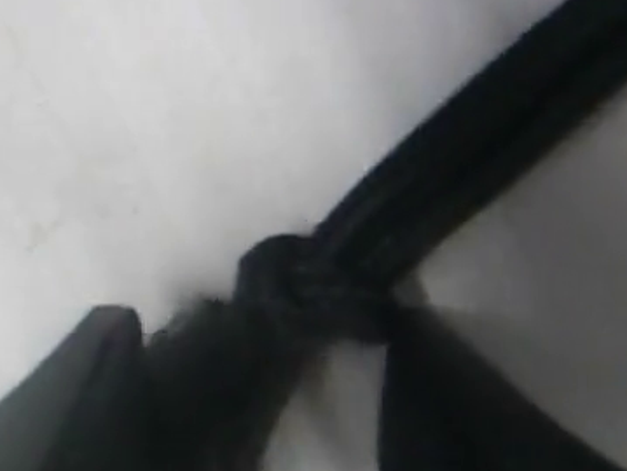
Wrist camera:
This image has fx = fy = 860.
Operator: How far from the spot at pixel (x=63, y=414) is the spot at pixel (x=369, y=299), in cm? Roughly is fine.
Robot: Approximately 5 centimeters.
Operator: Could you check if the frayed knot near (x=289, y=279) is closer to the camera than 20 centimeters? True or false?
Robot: True.
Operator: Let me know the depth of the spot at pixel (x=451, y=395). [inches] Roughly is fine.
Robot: Approximately 4 inches.
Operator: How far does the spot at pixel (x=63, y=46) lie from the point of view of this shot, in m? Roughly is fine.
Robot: Approximately 0.14 meters.
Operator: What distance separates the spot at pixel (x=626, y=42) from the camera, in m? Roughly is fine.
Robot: Approximately 0.11 meters.
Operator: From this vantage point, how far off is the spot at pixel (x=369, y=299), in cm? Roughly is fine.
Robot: Approximately 12 centimeters.
